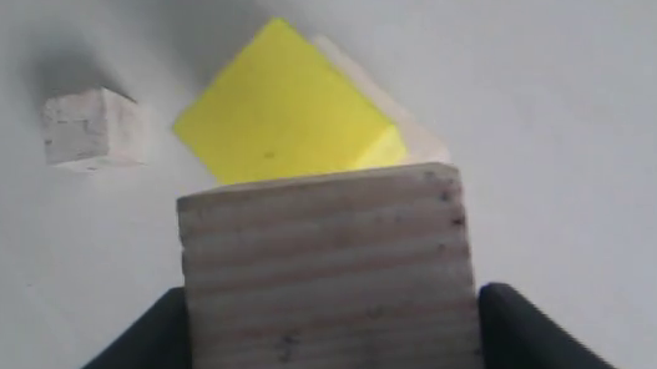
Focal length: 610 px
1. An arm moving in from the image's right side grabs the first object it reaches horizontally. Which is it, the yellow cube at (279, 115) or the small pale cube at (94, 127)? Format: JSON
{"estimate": "the yellow cube"}
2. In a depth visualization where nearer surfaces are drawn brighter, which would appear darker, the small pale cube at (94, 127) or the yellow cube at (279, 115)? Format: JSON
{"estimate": "the small pale cube"}
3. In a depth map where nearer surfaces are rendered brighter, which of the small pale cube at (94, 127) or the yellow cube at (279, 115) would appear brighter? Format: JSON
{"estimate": "the yellow cube"}
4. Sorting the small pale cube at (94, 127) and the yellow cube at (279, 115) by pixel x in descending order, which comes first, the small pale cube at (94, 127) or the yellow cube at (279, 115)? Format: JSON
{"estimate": "the yellow cube"}
